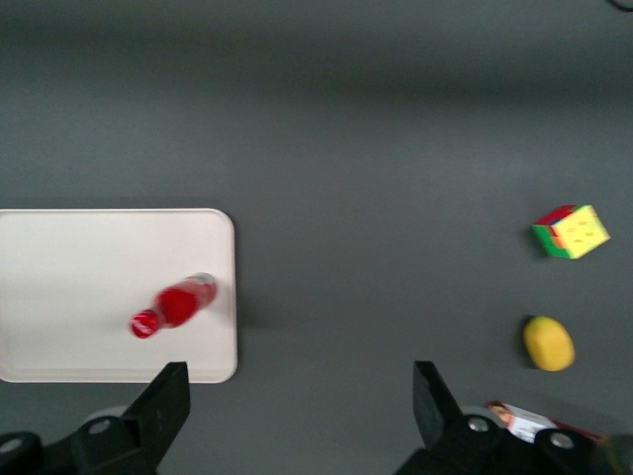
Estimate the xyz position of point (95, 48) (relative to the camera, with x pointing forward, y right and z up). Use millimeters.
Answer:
(557, -333, 279)

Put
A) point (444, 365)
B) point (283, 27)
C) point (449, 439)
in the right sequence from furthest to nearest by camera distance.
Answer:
point (444, 365) → point (283, 27) → point (449, 439)

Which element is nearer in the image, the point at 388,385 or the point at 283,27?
the point at 283,27

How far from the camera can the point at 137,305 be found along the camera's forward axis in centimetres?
58.5

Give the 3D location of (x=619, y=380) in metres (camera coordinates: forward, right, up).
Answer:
(0.597, 0.471, -0.226)

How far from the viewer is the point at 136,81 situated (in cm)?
56.1

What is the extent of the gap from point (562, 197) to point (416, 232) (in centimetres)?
22.8

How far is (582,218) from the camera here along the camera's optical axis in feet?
1.717

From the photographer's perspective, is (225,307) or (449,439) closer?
(449,439)

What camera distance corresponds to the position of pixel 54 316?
58.5 centimetres

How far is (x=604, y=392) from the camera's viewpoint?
59.8 cm

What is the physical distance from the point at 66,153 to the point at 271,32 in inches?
14.04

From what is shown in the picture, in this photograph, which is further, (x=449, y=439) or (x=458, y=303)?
(x=458, y=303)

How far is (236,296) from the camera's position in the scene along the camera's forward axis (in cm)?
58.6

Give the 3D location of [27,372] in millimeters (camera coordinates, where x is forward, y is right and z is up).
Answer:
(591, -461, -211)

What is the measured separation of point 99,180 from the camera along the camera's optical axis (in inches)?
22.50

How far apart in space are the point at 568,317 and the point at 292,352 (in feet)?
1.423

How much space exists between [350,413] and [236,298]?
0.836 feet

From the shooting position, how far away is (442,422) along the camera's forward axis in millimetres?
104

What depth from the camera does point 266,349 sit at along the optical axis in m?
0.592

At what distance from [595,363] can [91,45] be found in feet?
2.990

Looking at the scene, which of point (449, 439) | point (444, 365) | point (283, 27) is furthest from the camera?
point (444, 365)

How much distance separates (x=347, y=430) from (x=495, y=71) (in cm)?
59.6
